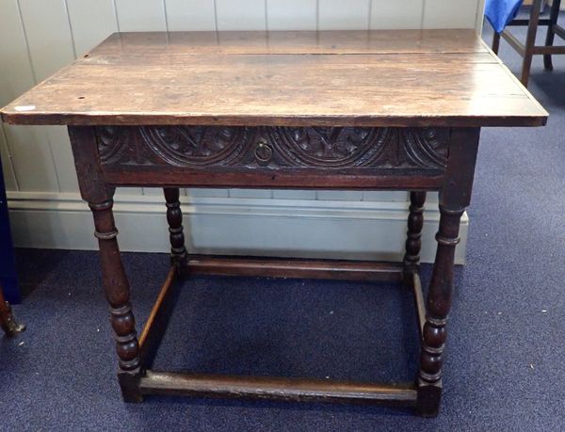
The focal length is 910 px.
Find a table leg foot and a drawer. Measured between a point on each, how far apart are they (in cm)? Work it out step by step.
Table leg foot: at (428, 398), depth ≈ 197.4 cm
Drawer: at (271, 152), depth ≈ 173.8 cm
Offset across the image ≈ 61.6 cm
Depth offset = 197.4 − 173.8 = 23.6 cm
Total distance = √(offset across the image² + depth offset²) = √(61.6² + 23.6²) = 66.0 cm
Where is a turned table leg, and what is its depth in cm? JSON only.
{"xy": [445, 266], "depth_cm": 185.3}
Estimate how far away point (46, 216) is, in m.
2.596
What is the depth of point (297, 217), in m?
2.490
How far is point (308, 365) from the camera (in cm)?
214.7
